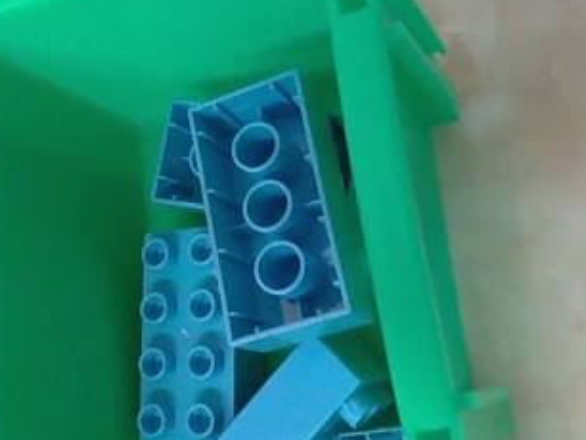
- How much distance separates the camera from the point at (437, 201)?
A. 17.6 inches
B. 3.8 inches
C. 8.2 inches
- C
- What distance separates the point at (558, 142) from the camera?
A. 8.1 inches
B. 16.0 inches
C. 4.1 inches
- A
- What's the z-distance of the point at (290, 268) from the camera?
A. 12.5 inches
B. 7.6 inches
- B
